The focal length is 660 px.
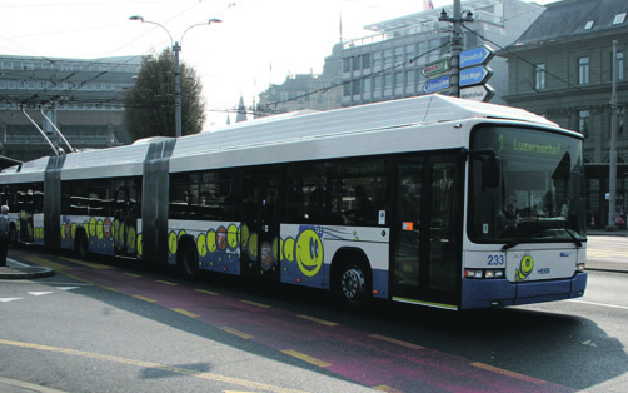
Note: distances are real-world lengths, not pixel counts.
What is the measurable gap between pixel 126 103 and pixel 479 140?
139 feet

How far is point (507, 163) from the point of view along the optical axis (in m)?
8.19

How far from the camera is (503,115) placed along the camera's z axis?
8.96m

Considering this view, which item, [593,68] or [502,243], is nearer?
[502,243]

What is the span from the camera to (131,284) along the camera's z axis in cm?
1351

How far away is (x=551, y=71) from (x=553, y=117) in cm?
390

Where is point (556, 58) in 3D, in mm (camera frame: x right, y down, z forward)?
(20858, -11908, 56807)

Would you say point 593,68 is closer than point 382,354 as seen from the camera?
No

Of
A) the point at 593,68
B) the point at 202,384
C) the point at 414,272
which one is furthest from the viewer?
the point at 593,68

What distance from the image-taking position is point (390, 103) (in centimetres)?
973

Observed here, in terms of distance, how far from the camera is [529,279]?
822 cm

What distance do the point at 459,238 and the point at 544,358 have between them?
1722 millimetres

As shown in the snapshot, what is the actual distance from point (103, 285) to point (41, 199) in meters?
9.29

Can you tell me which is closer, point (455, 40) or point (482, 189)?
point (482, 189)

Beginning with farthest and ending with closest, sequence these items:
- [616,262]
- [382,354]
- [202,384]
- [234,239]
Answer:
[616,262] → [234,239] → [382,354] → [202,384]

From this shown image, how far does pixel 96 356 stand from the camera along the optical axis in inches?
285

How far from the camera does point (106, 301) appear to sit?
36.8ft

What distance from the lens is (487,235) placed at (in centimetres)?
795

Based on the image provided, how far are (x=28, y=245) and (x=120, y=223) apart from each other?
991 cm

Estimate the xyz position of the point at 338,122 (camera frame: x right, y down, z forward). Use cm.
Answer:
(39, -119, 1051)

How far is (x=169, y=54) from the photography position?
1943 inches

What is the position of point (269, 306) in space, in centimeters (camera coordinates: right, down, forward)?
(-73, 180, 1074)

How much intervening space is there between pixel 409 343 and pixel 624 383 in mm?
2478
